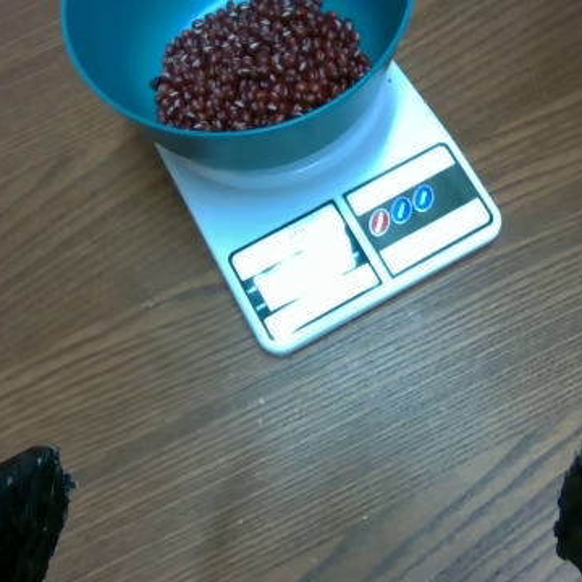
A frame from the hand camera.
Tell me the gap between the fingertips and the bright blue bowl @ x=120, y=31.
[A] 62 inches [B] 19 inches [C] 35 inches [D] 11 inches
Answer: [D]
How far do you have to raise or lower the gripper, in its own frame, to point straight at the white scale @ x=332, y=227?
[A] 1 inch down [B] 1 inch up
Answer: [A]
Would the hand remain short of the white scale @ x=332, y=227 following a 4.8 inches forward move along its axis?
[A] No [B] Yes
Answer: [B]
